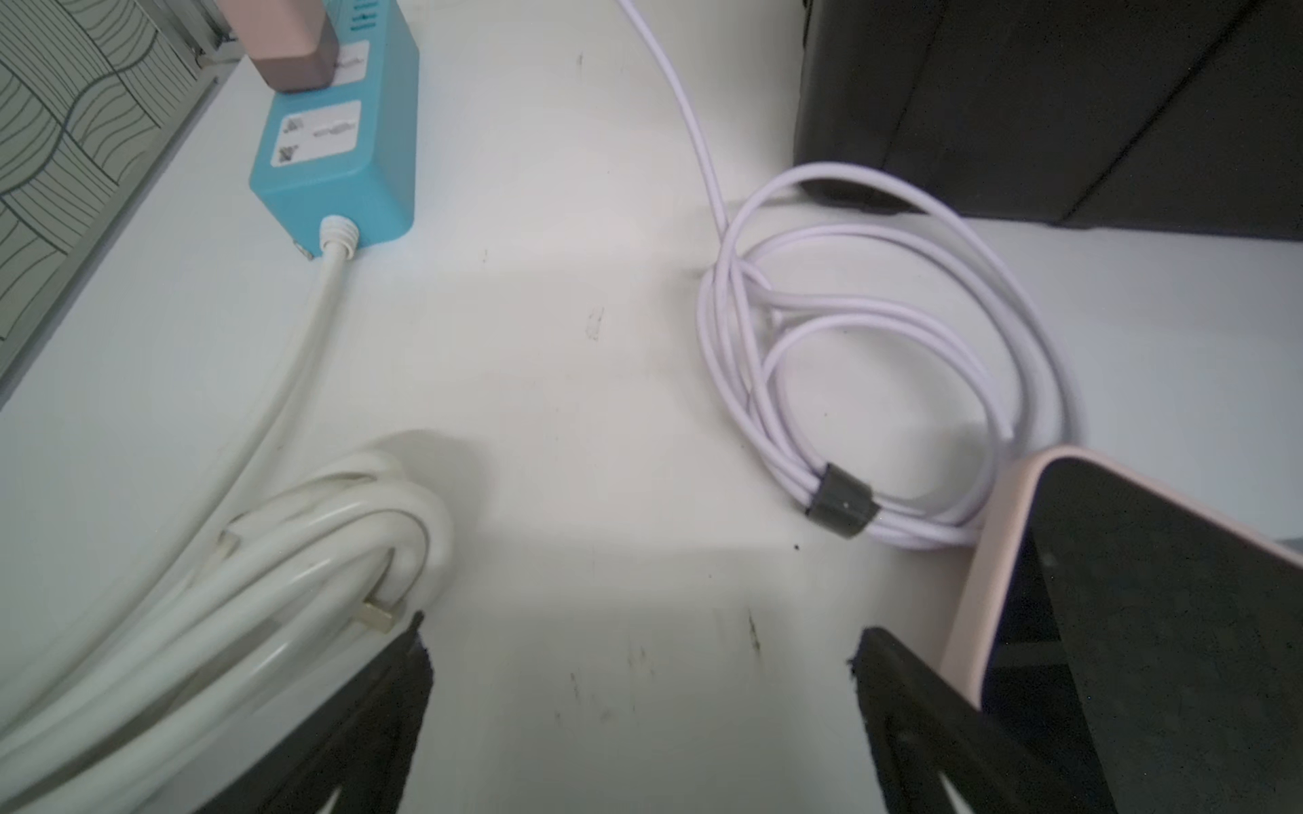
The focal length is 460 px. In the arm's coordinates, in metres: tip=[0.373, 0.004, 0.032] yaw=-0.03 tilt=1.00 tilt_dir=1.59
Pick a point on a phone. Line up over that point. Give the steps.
Phone: pixel (1124, 646)
Where the gripper would land: (651, 657)
Offset right in the picture ≈ 0.098 m
Offset up in the picture ≈ 0.001 m
Picture right, in the arm's axes = (cos(yaw), sin(yaw)) = (cos(-0.03), sin(-0.03)) = (1.000, -0.030)
Picture up, in the arm's axes = (-sin(yaw), cos(yaw)) = (0.030, 1.000)
Move = offset right × picture right + offset up × picture up = 0.098 × (1.000, -0.030) + 0.001 × (0.030, 1.000) = (0.098, -0.002) m
Goal = tip + move = (0.373, 0.004) + (0.098, -0.002) = (0.471, 0.002) m
Length of the move = √(0.098² + (-0.002)²) = 0.098 m
Lined up before moving (within 0.02 m)? 0.098 ≥ 0.02, so no
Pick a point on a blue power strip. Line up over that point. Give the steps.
Blue power strip: pixel (336, 150)
Where the gripper would land: (651, 657)
Offset right in the picture ≈ -0.119 m
Offset up in the picture ≈ 0.163 m
Picture right, in the arm's axes = (cos(yaw), sin(yaw)) = (cos(-0.03), sin(-0.03)) = (1.000, -0.030)
Picture up, in the arm's axes = (-sin(yaw), cos(yaw)) = (0.030, 1.000)
Move = offset right × picture right + offset up × picture up = -0.119 × (1.000, -0.030) + 0.163 × (0.030, 1.000) = (-0.114, 0.167) m
Goal = tip + move = (0.373, 0.004) + (-0.114, 0.167) = (0.259, 0.171) m
Length of the move = √((-0.114)² + 0.167²) = 0.202 m
Lined up before moving (within 0.02 m)? 0.202 ≥ 0.02, so no
